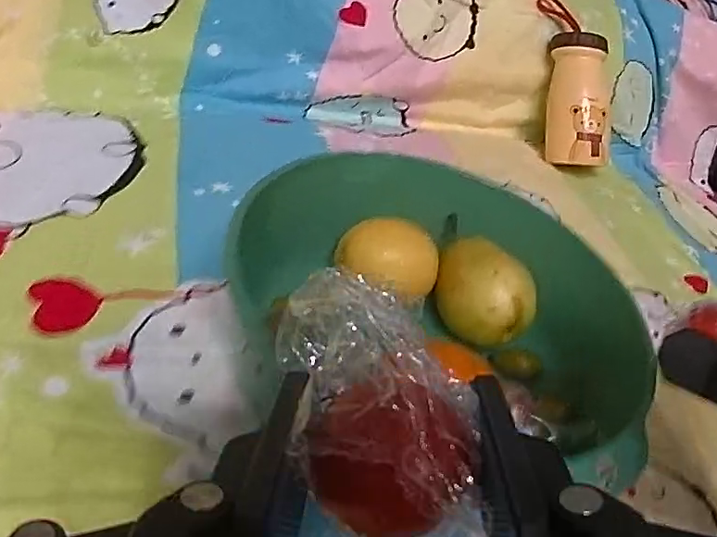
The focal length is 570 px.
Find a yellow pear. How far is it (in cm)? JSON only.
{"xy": [485, 292], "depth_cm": 30.6}
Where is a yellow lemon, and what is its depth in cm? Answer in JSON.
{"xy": [388, 255], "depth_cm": 30.8}
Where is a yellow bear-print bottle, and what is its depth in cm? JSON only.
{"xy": [575, 102], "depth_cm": 54.2}
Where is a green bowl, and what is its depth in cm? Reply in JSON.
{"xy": [592, 292], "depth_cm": 30.7}
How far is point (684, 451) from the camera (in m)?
0.306
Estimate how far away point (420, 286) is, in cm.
31.7
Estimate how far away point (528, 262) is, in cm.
33.7
